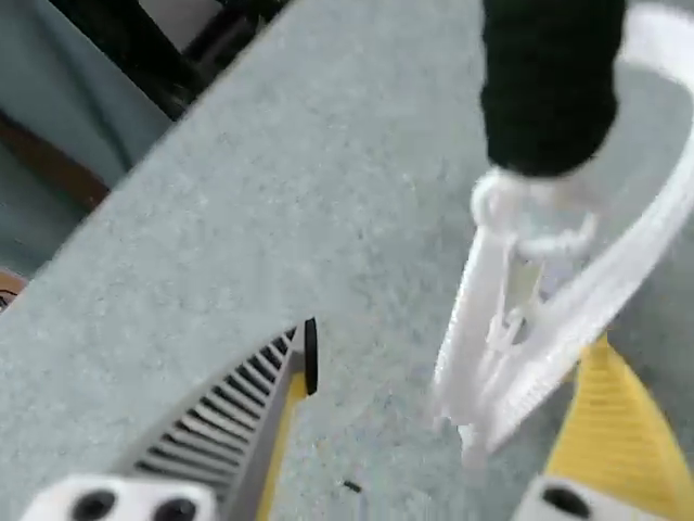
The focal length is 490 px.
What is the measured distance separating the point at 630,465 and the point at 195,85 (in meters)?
1.680

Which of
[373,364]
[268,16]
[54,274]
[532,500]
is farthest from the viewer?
[268,16]

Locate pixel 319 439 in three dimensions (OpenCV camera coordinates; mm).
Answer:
(-10, 121, 324)

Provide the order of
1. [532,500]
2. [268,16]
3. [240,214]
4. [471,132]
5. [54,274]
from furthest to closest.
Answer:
1. [268,16]
2. [54,274]
3. [240,214]
4. [471,132]
5. [532,500]

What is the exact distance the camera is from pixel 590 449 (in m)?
0.091

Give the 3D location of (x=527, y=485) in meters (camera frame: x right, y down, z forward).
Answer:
(0.106, 0.127, 0.273)

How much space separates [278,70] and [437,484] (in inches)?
15.08

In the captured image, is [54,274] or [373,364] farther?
[54,274]

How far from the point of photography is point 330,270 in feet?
1.215

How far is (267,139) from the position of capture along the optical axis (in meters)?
0.447

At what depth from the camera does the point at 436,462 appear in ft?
0.963

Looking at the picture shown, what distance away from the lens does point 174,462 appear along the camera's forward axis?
83mm

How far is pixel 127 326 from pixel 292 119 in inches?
9.05

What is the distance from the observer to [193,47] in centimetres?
160.5

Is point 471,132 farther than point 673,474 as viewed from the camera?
Yes

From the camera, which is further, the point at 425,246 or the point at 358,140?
the point at 358,140

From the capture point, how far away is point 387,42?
0.441m

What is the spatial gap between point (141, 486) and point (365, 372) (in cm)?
26.5

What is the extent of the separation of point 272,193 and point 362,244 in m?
0.100

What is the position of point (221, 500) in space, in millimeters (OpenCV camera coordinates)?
(-17, 38, 76)

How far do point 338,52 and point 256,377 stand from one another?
0.413 metres

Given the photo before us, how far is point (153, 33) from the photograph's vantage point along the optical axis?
4.778 ft

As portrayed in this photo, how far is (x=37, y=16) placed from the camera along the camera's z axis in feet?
2.332
